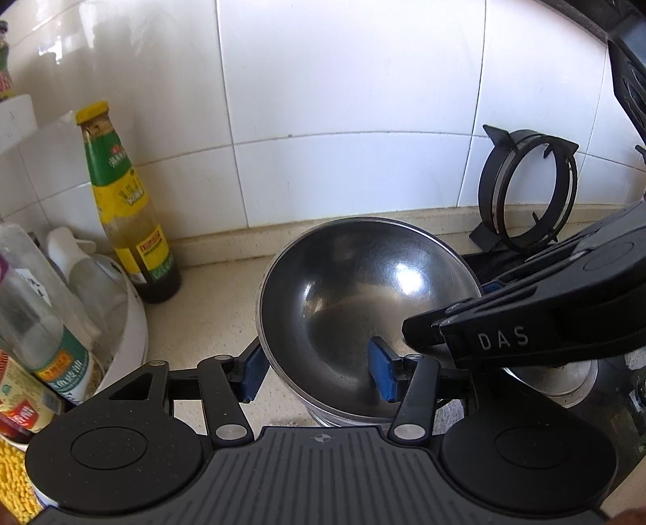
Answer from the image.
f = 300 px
Which sits in front relative to the camera, the point at (208, 162) or the point at (248, 42)?
1. the point at (248, 42) 2. the point at (208, 162)
1.
Give me the direct distance from the point at (208, 162) to the point at (186, 57).
1. 13 cm 2. 21 cm 3. 32 cm 4. 50 cm
1.
does the point at (118, 81) exceed 40 cm in distance from the camera
1. Yes 2. No
2.
What's the spatial distance between the point at (118, 81) and the point at (465, 59)?
1. 85 cm 2. 41 cm 3. 20 cm 4. 174 cm
2.
Need depth of the point at (218, 228) from the camera.
1. 39 cm 2. 56 cm 3. 27 cm
1.
